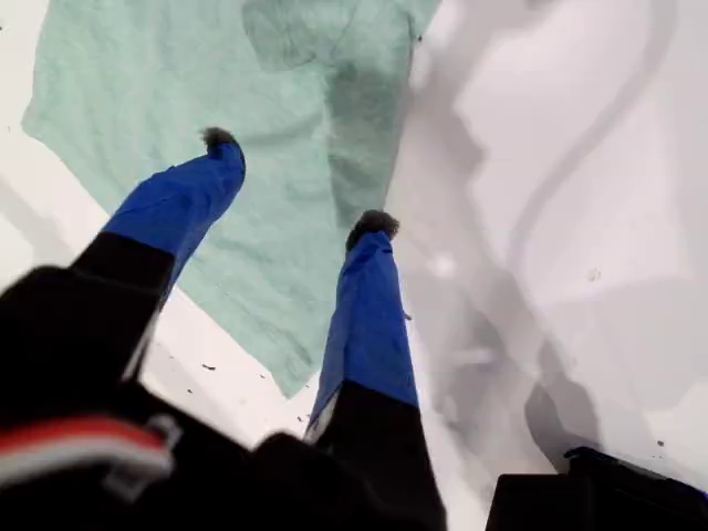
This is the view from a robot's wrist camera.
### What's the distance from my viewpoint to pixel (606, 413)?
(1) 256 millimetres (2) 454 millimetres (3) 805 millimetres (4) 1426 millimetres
(1) 256 millimetres

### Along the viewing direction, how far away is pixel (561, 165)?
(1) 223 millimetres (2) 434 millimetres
(1) 223 millimetres

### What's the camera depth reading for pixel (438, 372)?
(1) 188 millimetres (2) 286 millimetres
(2) 286 millimetres

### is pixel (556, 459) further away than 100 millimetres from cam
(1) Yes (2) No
(1) Yes

